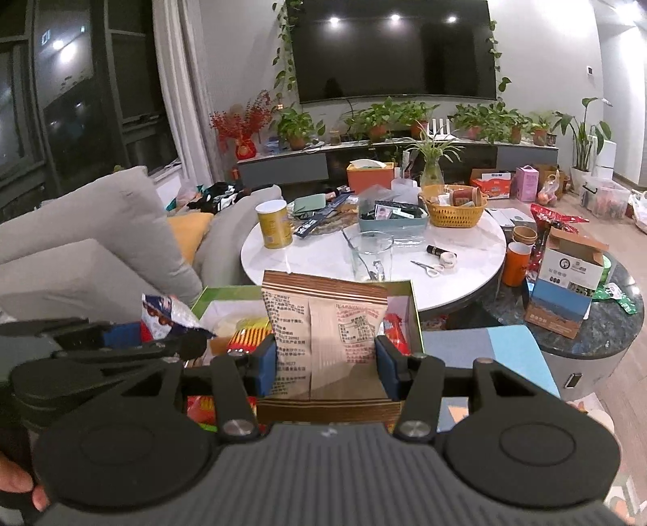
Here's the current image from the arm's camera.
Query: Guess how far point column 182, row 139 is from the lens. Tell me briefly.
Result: Roughly 1.86m.
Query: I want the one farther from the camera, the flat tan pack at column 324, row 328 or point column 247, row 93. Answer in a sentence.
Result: I think point column 247, row 93.
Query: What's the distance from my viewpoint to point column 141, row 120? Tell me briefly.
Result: Estimated at 1.56m.
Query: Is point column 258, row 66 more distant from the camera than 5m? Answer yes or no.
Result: no
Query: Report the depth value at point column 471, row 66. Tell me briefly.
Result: 1.77m from the camera.
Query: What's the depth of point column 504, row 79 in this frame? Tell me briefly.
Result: 1.77m.
